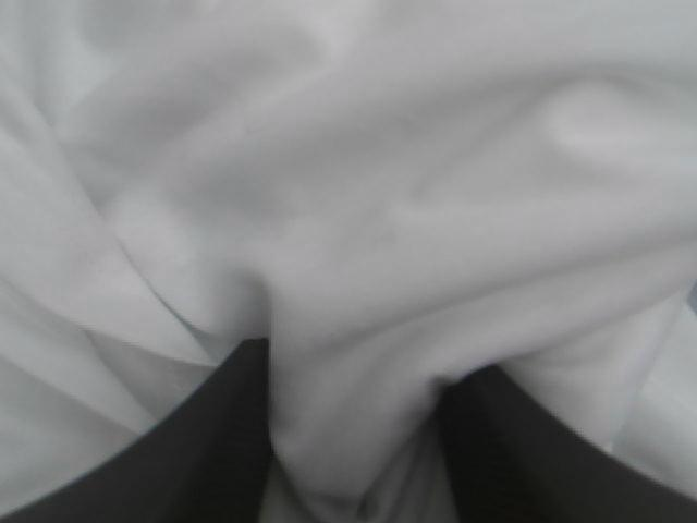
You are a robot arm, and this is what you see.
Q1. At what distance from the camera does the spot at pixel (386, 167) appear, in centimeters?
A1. 11.7 cm

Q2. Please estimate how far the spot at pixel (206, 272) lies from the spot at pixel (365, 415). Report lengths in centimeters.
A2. 4.4 cm

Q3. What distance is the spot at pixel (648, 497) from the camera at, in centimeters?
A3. 6.3 cm

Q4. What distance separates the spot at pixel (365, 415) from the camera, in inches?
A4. 4.2 in

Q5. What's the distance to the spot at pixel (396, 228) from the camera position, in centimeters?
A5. 10.8 cm

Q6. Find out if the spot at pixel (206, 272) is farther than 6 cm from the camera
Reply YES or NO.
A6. YES

